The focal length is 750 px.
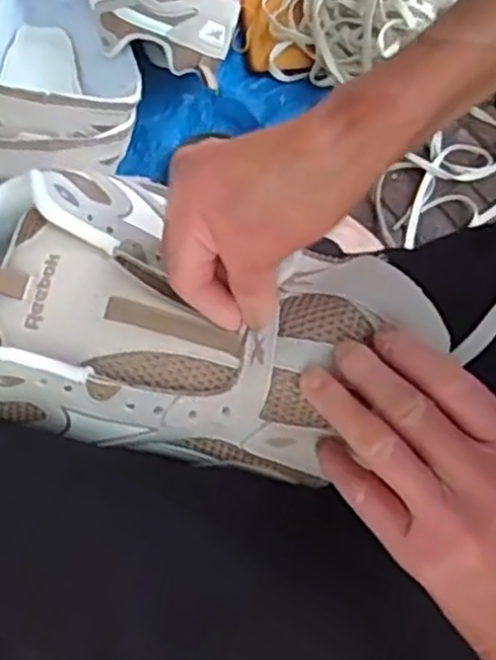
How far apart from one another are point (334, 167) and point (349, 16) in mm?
501

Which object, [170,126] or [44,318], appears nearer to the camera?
[44,318]

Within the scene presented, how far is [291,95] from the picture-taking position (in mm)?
747

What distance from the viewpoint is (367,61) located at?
71.8 centimetres

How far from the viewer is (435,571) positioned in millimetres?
302

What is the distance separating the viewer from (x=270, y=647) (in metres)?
0.310

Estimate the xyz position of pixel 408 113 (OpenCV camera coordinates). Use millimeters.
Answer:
(61, -83, 285)

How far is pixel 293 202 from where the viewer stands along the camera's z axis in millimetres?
286

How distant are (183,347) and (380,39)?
483 mm

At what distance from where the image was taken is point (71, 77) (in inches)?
27.10

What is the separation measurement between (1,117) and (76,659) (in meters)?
0.450

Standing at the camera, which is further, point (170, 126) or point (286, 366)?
point (170, 126)

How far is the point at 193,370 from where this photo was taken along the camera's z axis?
32.9 cm

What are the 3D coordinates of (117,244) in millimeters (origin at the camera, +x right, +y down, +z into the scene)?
(-59, -39, 332)

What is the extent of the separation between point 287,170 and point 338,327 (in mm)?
84

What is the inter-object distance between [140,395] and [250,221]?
90 millimetres

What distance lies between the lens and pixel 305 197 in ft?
0.939

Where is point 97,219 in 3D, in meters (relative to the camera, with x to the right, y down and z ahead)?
(-0.069, -0.051, 0.336)

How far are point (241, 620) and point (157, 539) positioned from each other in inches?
1.66

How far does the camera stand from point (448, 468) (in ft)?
0.974

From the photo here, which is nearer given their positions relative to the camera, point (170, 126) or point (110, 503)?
point (110, 503)
